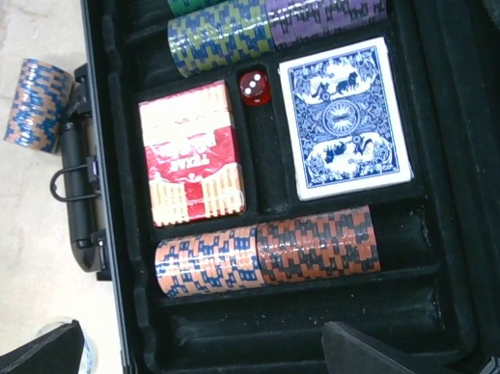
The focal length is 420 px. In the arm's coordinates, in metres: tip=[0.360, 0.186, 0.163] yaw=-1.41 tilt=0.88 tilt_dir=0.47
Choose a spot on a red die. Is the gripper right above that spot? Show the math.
Red die: pixel (254, 83)
Spot straight below the gripper: (271, 295)
Error right in the image ≈ -0.009 m
Error up in the image ≈ 0.139 m
Image right, in the arm's axes = (cos(yaw), sin(yaw)) = (cos(-1.41), sin(-1.41)) = (0.160, -0.987)
Image up, in the arm's axes = (-sin(yaw), cos(yaw)) = (0.987, 0.160)
Move = error right × image right + error up × image up = -0.009 × (0.160, -0.987) + 0.139 × (0.987, 0.160) = (0.136, 0.031) m
New position = tip + move = (0.360, 0.186) + (0.136, 0.031) = (0.496, 0.217) m
Length of the move = √(0.136² + 0.031²) = 0.139 m
Lined up (within 0.02 m)? 0.139 ≥ 0.02, so no
